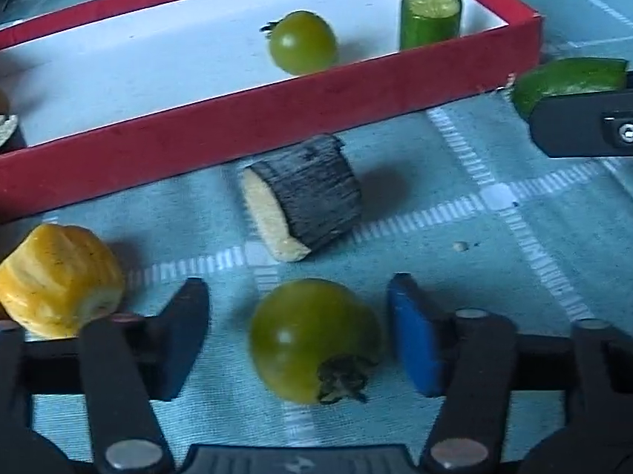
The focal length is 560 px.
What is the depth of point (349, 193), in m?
0.181
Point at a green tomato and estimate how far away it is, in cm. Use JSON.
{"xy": [314, 340], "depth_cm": 12.2}
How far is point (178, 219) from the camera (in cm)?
21.3
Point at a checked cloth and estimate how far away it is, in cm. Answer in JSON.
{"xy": [602, 258], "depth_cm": 16.8}
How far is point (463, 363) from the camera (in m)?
0.081
